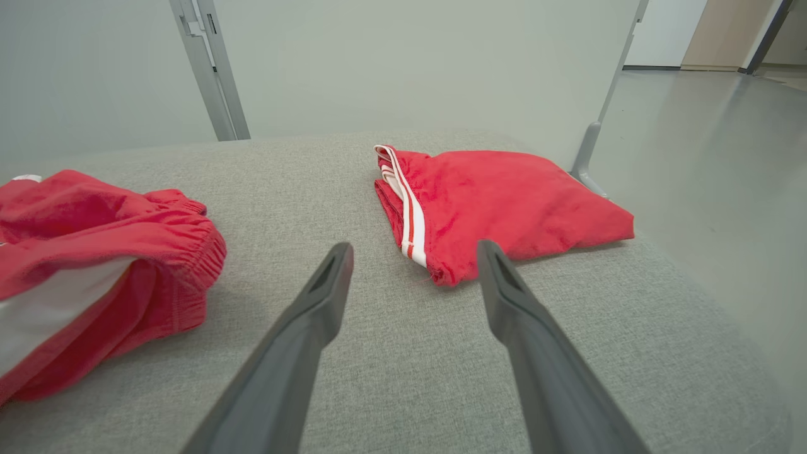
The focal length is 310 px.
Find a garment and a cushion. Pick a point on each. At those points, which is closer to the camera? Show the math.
Garment: pixel (461, 197), depth ~ 27.6 cm
Cushion: pixel (416, 395), depth ~ 17.4 cm
Comparison: 17.4 < 27.6
Closer: cushion
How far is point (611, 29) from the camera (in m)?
0.759
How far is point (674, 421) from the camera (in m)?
0.168
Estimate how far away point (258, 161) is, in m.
0.371
